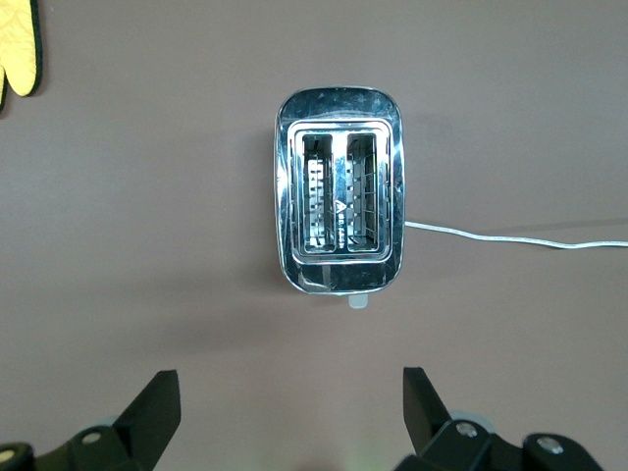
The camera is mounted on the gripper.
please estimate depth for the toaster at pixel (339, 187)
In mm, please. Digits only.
454

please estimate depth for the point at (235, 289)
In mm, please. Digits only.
645

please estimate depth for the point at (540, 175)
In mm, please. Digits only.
637

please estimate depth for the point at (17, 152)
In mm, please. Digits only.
606

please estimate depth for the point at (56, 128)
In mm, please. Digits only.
605

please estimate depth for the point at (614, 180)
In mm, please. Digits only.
642

